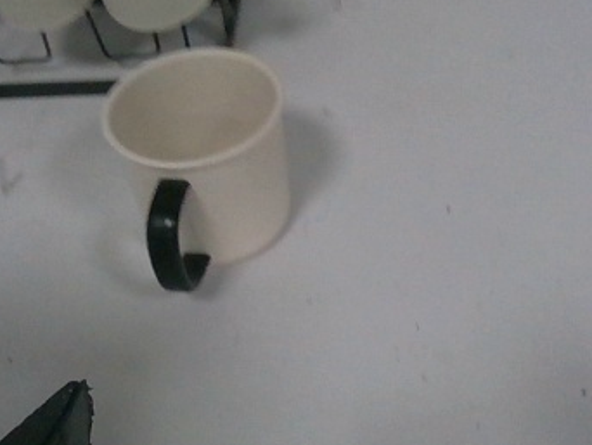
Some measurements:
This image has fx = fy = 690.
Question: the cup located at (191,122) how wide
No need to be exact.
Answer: Best guess: 78 millimetres.

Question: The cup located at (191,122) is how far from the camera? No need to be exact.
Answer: It's 405 millimetres away.

